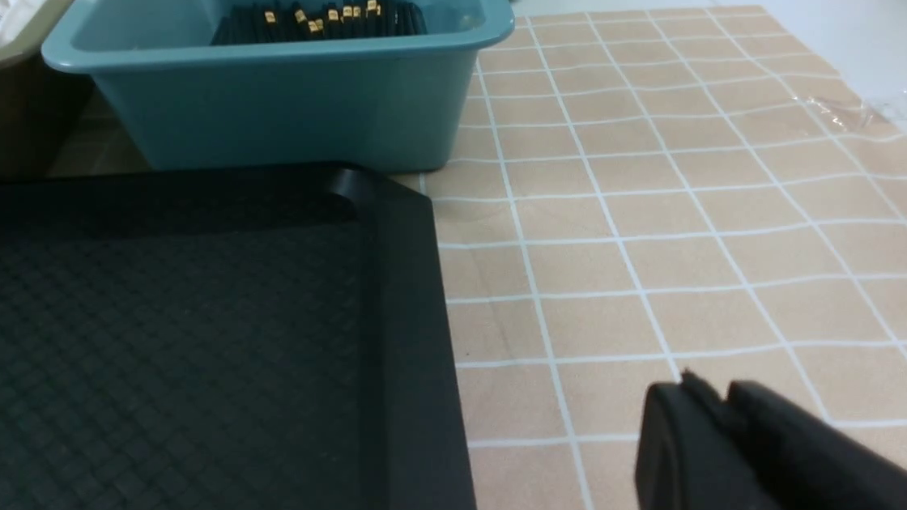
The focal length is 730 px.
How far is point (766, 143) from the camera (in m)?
0.44
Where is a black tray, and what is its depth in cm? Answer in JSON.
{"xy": [144, 328], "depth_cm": 31.8}
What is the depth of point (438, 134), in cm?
40.2
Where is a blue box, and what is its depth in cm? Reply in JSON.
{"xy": [281, 93], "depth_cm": 36.4}
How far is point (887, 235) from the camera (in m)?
0.37
